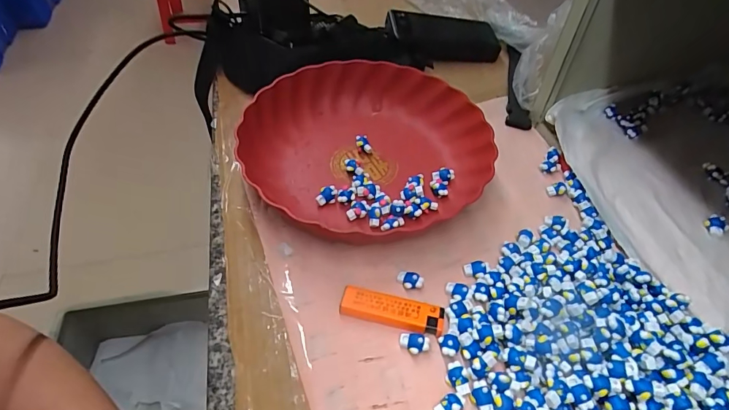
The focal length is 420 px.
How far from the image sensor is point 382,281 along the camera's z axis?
358 millimetres

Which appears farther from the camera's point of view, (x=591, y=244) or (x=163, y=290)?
(x=163, y=290)

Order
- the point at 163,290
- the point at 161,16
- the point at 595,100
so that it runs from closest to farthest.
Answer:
1. the point at 595,100
2. the point at 163,290
3. the point at 161,16

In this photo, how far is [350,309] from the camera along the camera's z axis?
0.33 meters

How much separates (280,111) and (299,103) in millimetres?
24

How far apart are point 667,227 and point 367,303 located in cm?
28.7

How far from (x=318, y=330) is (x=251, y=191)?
161 mm

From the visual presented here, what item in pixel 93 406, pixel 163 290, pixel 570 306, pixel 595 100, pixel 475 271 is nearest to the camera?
pixel 93 406

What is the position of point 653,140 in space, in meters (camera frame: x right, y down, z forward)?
(0.331, -0.074, 0.482)

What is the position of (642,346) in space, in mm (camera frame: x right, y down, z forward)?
(201, 102, 304)

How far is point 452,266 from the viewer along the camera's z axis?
370mm

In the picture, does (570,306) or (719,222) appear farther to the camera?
(719,222)

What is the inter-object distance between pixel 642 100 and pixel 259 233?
1.546 ft

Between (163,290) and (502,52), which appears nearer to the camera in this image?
(502,52)

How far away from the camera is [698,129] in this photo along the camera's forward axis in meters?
0.50

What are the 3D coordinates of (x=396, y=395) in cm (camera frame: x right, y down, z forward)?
(2.2, 13.3, 29.5)

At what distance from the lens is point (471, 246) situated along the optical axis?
38.4 centimetres

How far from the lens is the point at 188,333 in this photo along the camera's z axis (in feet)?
3.56

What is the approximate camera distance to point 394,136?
1.654ft

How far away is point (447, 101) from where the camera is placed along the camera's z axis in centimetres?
48.5

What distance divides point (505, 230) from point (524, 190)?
0.07m

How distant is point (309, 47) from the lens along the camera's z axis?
0.54 m

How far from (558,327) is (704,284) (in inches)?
5.56
